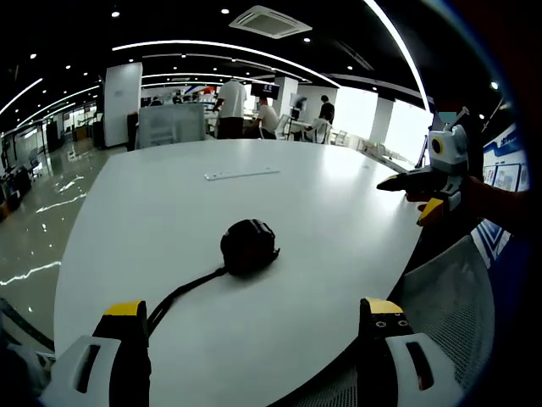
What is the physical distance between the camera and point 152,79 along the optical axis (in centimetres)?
445.3

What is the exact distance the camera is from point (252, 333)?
0.673ft

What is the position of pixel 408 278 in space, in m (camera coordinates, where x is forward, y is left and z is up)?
(0.297, -0.348, -0.150)

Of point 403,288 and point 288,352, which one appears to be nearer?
point 288,352

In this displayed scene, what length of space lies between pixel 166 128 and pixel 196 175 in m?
0.663

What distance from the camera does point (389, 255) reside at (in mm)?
366

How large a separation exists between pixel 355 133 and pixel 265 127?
3.182m

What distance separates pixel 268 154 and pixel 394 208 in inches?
26.52

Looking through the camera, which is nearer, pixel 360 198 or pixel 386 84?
pixel 360 198

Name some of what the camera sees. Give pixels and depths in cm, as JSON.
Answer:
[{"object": "tape measure", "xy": [248, 247], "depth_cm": 26.2}, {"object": "power strip", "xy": [241, 174], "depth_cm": 63.4}]

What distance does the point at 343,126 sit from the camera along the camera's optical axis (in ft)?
16.156

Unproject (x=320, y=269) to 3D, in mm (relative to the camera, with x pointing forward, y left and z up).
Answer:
(316, -113, -103)

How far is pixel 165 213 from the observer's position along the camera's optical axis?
1.277 feet

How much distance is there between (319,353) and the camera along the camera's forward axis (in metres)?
0.184

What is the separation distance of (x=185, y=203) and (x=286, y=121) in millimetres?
3819

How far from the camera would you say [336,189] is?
0.659m

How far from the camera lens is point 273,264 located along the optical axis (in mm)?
314

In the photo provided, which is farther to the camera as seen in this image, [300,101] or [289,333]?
[300,101]
